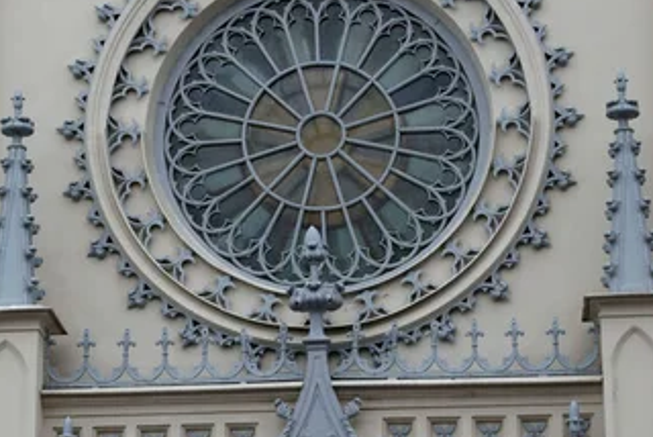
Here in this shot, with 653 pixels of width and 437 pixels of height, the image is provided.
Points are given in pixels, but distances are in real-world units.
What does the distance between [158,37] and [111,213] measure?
68.7 inches

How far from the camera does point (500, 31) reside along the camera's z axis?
24.2 metres

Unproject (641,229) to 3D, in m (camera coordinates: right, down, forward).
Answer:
(2.61, 0.09, 22.42)

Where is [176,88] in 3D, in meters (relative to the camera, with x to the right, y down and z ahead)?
(-1.37, -1.18, 24.54)

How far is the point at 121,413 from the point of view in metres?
22.7

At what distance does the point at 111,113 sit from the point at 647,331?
212 inches

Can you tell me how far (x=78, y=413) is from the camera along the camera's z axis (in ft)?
74.5

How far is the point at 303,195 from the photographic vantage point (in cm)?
2415

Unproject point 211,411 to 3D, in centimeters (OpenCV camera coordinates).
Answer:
(-97, 163, 2269)

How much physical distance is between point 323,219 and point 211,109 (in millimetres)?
1501

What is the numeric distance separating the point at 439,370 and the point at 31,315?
11.4 feet

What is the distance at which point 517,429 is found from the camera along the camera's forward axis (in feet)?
73.6

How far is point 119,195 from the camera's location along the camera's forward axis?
78.7 feet

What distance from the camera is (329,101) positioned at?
24347 mm

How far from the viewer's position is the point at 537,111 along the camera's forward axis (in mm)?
23777

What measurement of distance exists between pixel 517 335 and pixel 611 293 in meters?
1.14

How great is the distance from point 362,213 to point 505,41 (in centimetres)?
200

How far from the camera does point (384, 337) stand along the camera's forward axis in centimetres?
2316
